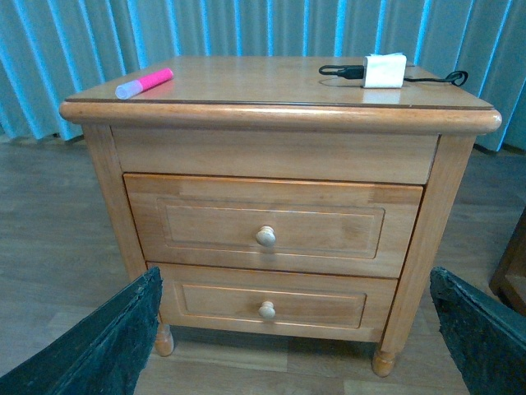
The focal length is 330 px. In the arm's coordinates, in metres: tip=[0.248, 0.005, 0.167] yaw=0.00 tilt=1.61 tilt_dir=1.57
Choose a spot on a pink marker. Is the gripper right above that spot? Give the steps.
Pink marker: at (145, 82)
Spot straight below the gripper: below the image
Offset right in the image ≈ -0.152 m
Offset up in the image ≈ 0.339 m
Image right, in the arm's axes = (cos(yaw), sin(yaw)) = (cos(0.00), sin(0.00)) = (1.000, 0.000)
Image up, in the arm's axes = (-sin(yaw), cos(yaw)) = (0.000, 1.000)
Move = offset right × image right + offset up × image up = -0.152 × (1.000, 0.000) + 0.339 × (0.000, 1.000) = (-0.152, 0.339) m
Target = tip + move = (0.248, 0.005) + (-0.152, 0.339) = (0.096, 0.344) m
Length of the move = √((-0.152)² + 0.339²) = 0.372 m
Lined up (within 0.02 m)? 0.372 ≥ 0.02, so no
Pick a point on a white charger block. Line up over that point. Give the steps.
White charger block: at (385, 69)
Spot straight below the gripper: below the image
Offset right in the image ≈ 0.137 m
Offset up in the image ≈ 0.340 m
Image right, in the arm's axes = (cos(yaw), sin(yaw)) = (cos(0.00), sin(0.00)) = (1.000, 0.000)
Image up, in the arm's axes = (-sin(yaw), cos(yaw)) = (0.000, 1.000)
Move = offset right × image right + offset up × image up = 0.137 × (1.000, 0.000) + 0.340 × (0.000, 1.000) = (0.137, 0.340) m
Target = tip + move = (0.248, 0.005) + (0.137, 0.340) = (0.385, 0.345) m
Length of the move = √(0.137² + 0.340²) = 0.367 m
Lined up already (within 0.02 m)? 0.367 ≥ 0.02, so no
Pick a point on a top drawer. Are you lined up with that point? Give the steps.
Top drawer: at (271, 225)
Spot straight below the gripper: below the image
Offset right in the image ≈ -0.004 m
Offset up in the image ≈ 0.285 m
Image right, in the arm's axes = (cos(yaw), sin(yaw)) = (cos(0.00), sin(0.00)) = (1.000, 0.000)
Image up, in the arm's axes = (-sin(yaw), cos(yaw)) = (0.000, 1.000)
Move = offset right × image right + offset up × image up = -0.004 × (1.000, 0.000) + 0.285 × (0.000, 1.000) = (-0.004, 0.285) m
Target = tip + move = (0.248, 0.005) + (-0.004, 0.285) = (0.244, 0.290) m
Length of the move = √((-0.004)² + 0.285²) = 0.285 m
Lined up (within 0.02 m)? 0.285 ≥ 0.02, so no
